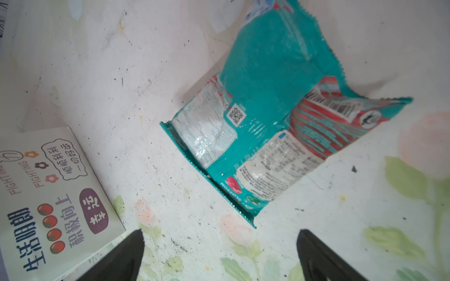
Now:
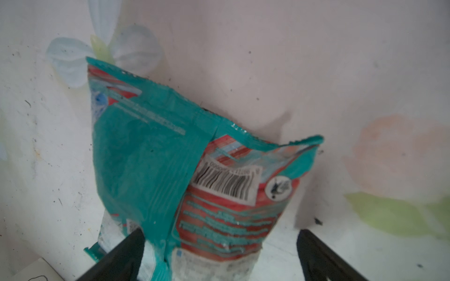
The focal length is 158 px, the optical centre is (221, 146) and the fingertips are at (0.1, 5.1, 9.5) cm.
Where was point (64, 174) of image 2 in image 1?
[142, 58]
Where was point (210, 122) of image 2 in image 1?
[328, 62]
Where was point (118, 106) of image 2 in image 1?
[279, 13]
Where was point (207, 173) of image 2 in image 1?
[313, 95]
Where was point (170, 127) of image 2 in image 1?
[303, 50]
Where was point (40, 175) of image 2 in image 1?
[112, 49]
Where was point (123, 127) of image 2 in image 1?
[276, 30]
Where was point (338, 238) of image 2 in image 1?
[361, 185]
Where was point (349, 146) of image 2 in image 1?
[410, 122]
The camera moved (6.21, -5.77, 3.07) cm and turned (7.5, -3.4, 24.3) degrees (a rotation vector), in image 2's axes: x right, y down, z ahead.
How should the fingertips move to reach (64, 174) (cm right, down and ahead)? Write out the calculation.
Same point in image 1: (142, 58)
Lens distortion: small
Without the rotation = (142, 58) rotated by (-7.5, 3.4, -24.3) degrees = (134, 119)
Disparity in x = 134 - 64 = 70 px
Pixels from centre = 134 - 221 = -87 px
Depth = (focal length * move right - pixels from centre * move ahead) / disparity = (158 * 6.21 - (-87) * 3.07) / 70 = (981.18 - (-267.09)) / 70 = 1248.27 / 70 = 17.8 cm
Right of the camera: about -17.7 cm
Down from the camera: about 2.9 cm
From the fingertips = (right, down, depth) - fingertips = (-17.7, 2.9, 17.8) - (0.1, 5.1, 9.5) = (-17.8, -2.2, 8.3) cm
Between the fingers? no
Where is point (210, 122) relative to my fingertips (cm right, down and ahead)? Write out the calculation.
Same point in image 1: (328, 62)
Lens distortion: small
Without the rotation = (328, 62) rotated by (-7.5, 3.4, -24.3) degrees = (294, 48)
Disparity in x = 294 - 210 = 84 px
Pixels from centre = 294 - 221 = 73 px
Depth = (focal length * move right - pixels from centre * move ahead) / disparity = (158 * 6.21 - 73 * 3.07) / 84 = (981.18 - 224.11) / 84 = 757.07 / 84 = 9.0 cm
Right of the camera = (x - centre x) * depth / focal length = (210 - 221) * 9.0 / 158 = -0.6 cm
Down from the camera = (y - centre y) * depth / focal length = (122 - 146) * 9.0 / 158 = -1.4 cm
From the fingertips = (right, down, depth) - fingertips = (-0.6, -1.4, 9.0) - (0.1, 5.1, 9.5) = (-0.7, -6.5, -0.5) cm
Between the fingers? no
